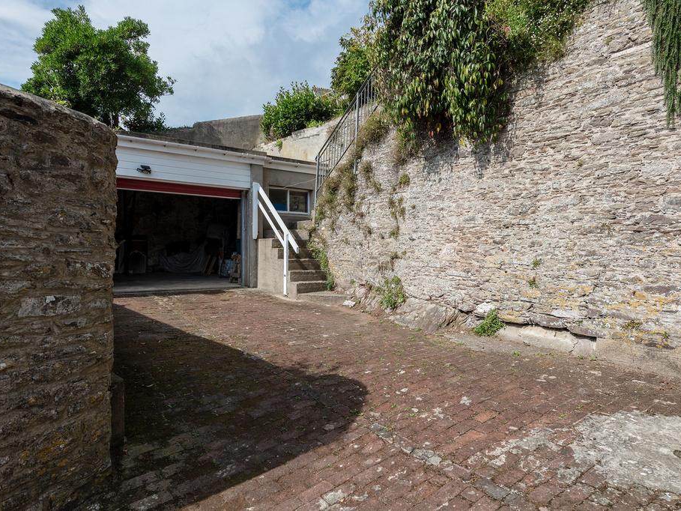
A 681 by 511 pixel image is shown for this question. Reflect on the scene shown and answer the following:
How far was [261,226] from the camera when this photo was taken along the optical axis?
40.3 feet

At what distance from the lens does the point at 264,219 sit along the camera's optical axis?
12601mm

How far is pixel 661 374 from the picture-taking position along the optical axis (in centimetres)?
464

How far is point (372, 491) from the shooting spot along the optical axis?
2.68m

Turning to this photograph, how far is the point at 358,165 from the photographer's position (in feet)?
32.1

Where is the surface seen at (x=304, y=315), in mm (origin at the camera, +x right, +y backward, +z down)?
(-707, -8325, 1188)

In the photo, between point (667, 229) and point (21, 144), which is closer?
point (21, 144)

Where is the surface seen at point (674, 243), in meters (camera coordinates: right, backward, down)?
(3.81, -4.79, -0.14)

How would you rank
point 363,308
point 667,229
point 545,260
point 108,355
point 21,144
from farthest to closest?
point 363,308 → point 545,260 → point 667,229 → point 108,355 → point 21,144

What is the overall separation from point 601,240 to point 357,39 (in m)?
13.1

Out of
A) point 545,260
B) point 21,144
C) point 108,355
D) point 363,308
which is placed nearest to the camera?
point 21,144

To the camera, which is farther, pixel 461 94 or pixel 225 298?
pixel 225 298

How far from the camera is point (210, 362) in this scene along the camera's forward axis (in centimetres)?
525

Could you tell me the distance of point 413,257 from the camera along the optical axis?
26.8 feet

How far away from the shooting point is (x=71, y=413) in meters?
2.53

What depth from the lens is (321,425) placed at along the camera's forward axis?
3.58 m

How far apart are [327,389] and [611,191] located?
14.1 ft

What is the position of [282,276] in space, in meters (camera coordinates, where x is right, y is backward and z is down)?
(-1.48, -10.88, 0.53)

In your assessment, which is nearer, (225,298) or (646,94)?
(646,94)

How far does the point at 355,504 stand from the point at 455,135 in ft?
20.6

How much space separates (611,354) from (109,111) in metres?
21.7

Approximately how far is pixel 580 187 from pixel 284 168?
352 inches

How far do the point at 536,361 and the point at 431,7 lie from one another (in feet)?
18.6
